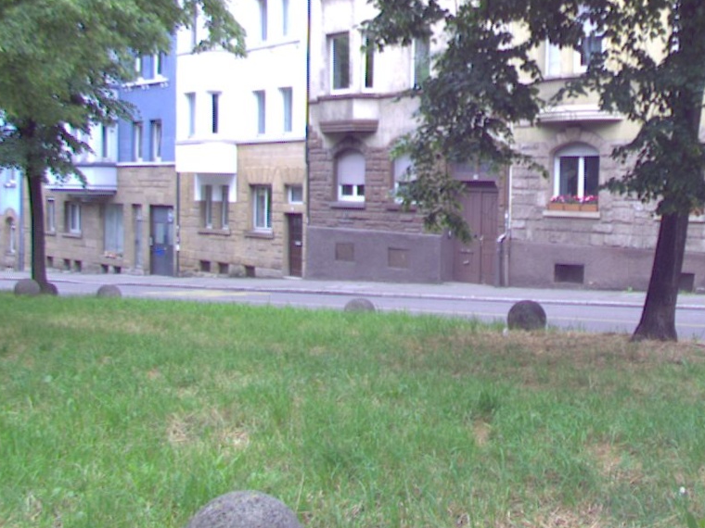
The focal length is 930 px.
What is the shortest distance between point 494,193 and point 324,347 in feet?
51.3

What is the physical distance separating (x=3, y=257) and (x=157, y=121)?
1769 cm

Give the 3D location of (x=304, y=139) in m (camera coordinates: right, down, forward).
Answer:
(-1.47, -3.96, 30.77)

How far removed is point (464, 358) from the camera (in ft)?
27.7

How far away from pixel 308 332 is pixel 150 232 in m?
29.4

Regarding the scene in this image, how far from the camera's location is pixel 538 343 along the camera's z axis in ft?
30.9

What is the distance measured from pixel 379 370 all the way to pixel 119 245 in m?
36.5

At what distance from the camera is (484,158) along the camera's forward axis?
27.4 feet

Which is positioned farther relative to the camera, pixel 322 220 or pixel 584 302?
pixel 322 220

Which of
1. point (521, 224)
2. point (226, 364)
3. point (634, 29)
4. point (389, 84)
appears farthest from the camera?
point (389, 84)

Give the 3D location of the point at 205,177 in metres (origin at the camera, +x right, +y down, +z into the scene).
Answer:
(-5.32, -3.17, 35.89)

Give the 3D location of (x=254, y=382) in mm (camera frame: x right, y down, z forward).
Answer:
(-794, 966, 8121)

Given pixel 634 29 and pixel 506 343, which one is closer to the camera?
pixel 634 29

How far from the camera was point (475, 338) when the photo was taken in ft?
32.9

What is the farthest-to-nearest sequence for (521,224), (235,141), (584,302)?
(235,141), (521,224), (584,302)

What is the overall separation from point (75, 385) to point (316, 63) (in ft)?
76.1

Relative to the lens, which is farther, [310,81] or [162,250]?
[162,250]

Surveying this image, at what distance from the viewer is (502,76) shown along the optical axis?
7998 millimetres

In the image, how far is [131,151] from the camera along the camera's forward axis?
4066 cm

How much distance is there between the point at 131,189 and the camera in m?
40.7

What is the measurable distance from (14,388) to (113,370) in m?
0.83

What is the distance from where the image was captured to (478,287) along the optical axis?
25330mm

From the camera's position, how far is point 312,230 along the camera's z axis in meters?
30.5
